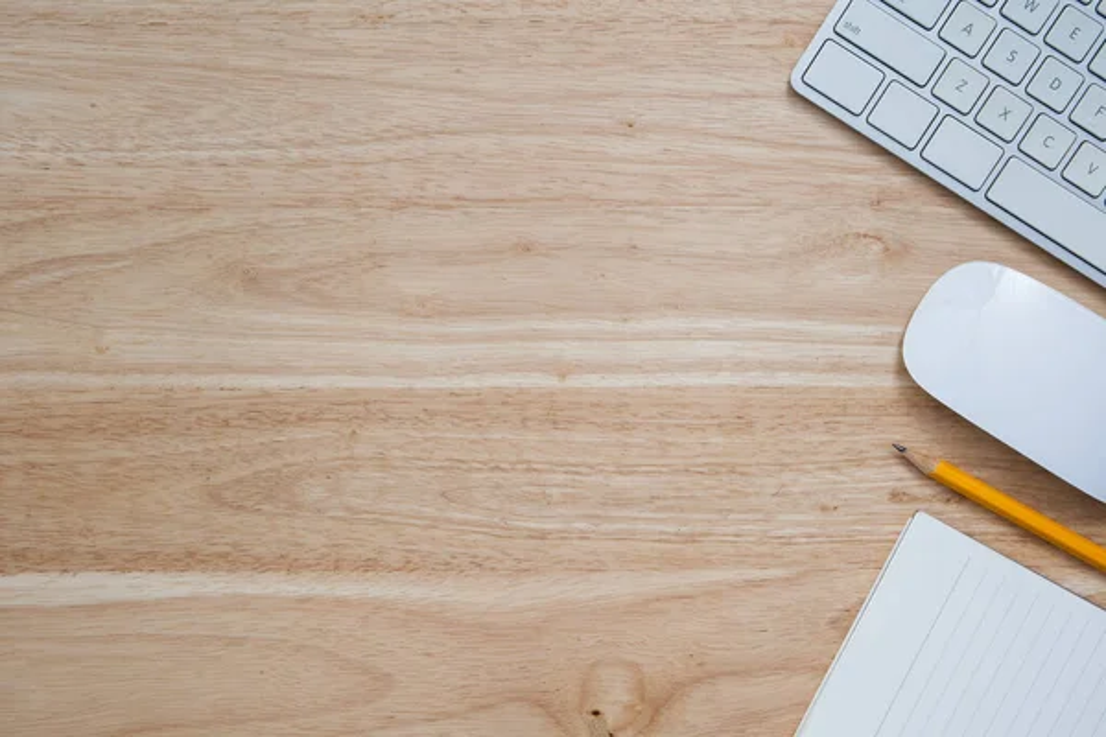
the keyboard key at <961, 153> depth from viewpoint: 22 in
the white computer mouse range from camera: 22 in
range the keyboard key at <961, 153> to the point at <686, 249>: 4 in
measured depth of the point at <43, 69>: 22 in
